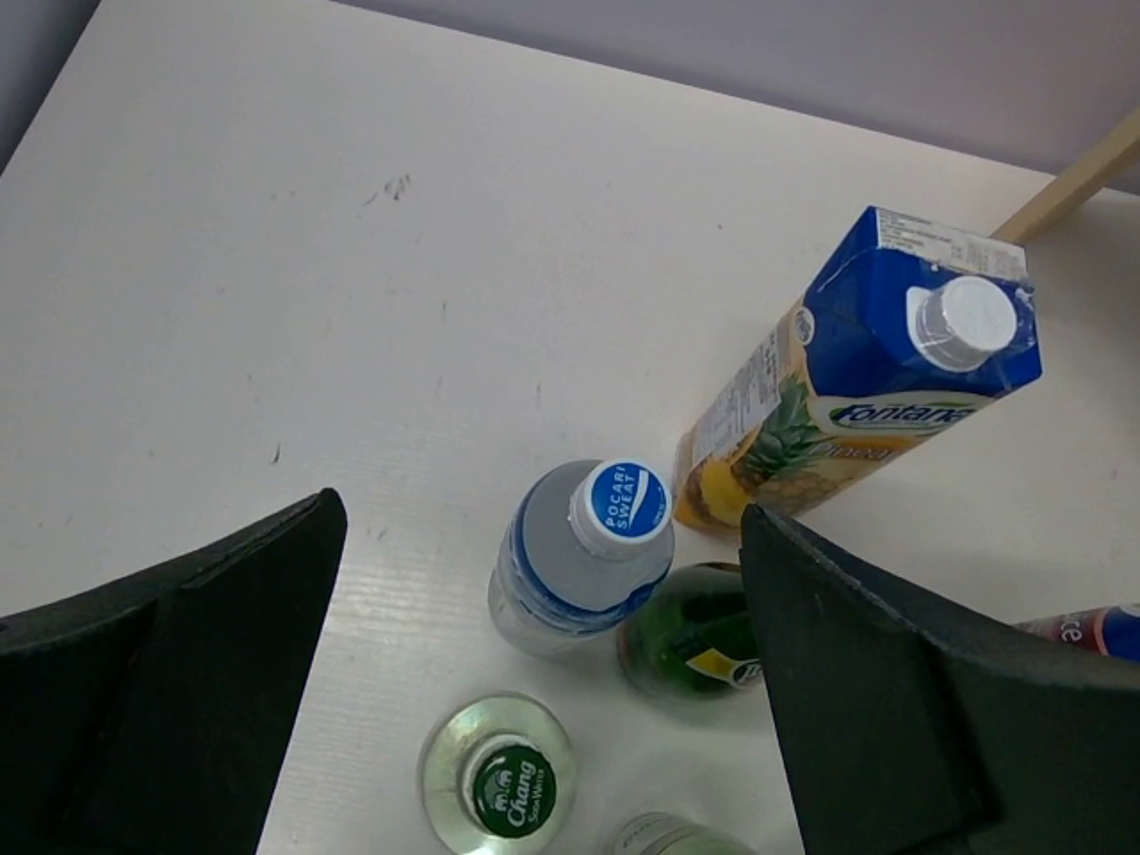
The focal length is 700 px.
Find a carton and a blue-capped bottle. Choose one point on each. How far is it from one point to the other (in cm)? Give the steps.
Carton: at (873, 383), depth ≈ 25.8 cm
Blue-capped bottle: at (579, 553), depth ≈ 24.1 cm
Gap in the image plane ≈ 12.4 cm
Depth gap = 25.8 − 24.1 = 1.7 cm
Straight-line distance = √(gap in the image plane² + depth gap²) = √(12.4² + 1.7²) = 12.5 cm
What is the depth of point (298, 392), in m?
0.43
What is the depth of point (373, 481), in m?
0.42
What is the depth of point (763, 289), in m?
0.52
